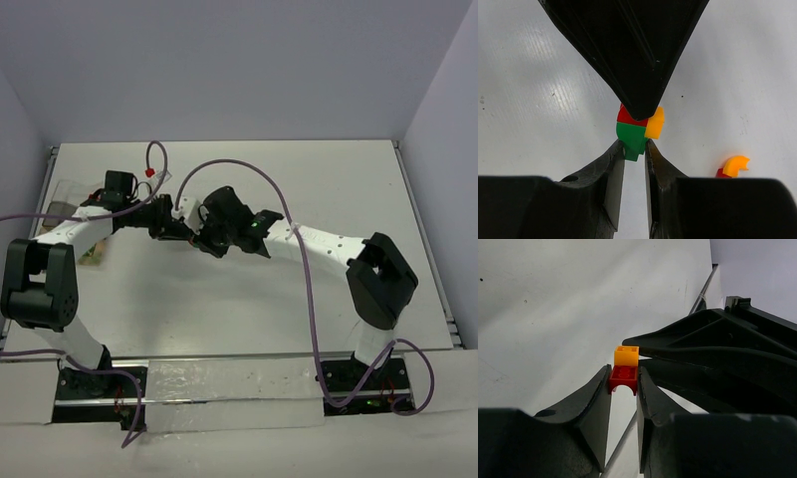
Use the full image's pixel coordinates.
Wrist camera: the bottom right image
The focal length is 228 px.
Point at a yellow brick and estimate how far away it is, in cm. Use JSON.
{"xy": [626, 356], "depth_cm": 14.8}
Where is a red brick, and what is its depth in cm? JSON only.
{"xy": [623, 376], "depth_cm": 12.3}
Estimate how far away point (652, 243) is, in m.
0.40
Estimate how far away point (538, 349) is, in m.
0.23
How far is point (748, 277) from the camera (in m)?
0.75
